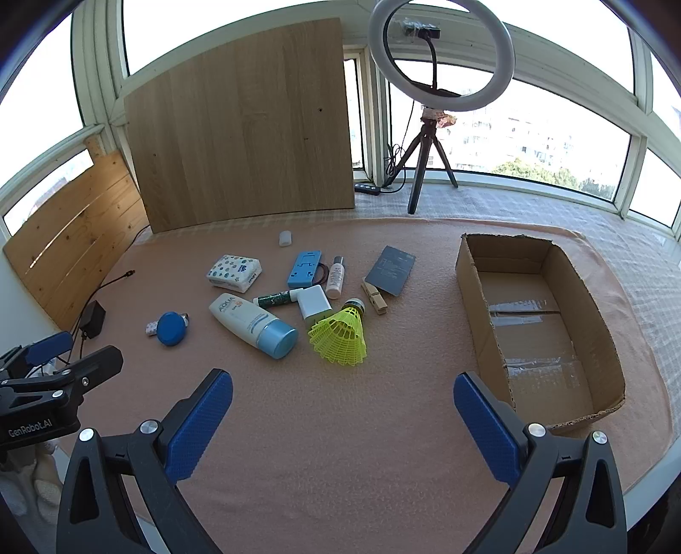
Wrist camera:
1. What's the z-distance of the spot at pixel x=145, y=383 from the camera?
0.275 m
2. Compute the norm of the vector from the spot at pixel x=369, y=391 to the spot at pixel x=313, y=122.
0.453 m
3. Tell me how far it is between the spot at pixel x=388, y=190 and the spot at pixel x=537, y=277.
0.373 m
